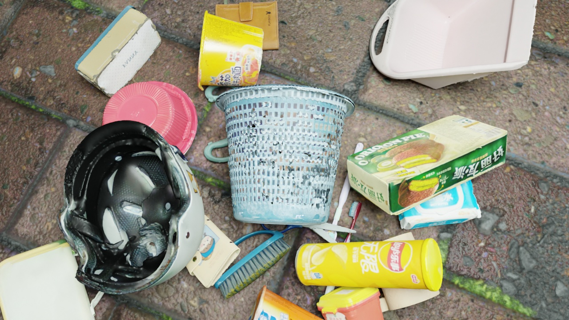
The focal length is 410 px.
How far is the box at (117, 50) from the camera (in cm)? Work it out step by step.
Edges: (150, 19), (91, 83)
Real size across the line of sight ~ 17.3 cm
Apparent size = sqrt((150 - 91)**2 + (83 - 19)**2) = 87 px
Depth = focal length * real size / apparent size = 410 * 17.3 / 87 = 81.5 cm
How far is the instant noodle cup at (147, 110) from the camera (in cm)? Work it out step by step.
Edges: (108, 100), (196, 131)
Real size across the line of sight ~ 17.7 cm
Apparent size = sqrt((196 - 108)**2 + (131 - 100)**2) = 93 px
Depth = focal length * real size / apparent size = 410 * 17.7 / 93 = 78.0 cm
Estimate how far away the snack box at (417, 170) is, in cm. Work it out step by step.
Edges: (357, 191), (506, 131)
Real size across the line of sight ~ 26.4 cm
Apparent size = sqrt((506 - 357)**2 + (191 - 131)**2) = 161 px
Depth = focal length * real size / apparent size = 410 * 26.4 / 161 = 67.2 cm
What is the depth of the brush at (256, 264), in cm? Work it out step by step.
Edges: (214, 287), (279, 231)
Real size across the line of sight ~ 14.5 cm
Apparent size = sqrt((279 - 214)**2 + (287 - 231)**2) = 86 px
Depth = focal length * real size / apparent size = 410 * 14.5 / 86 = 69.1 cm
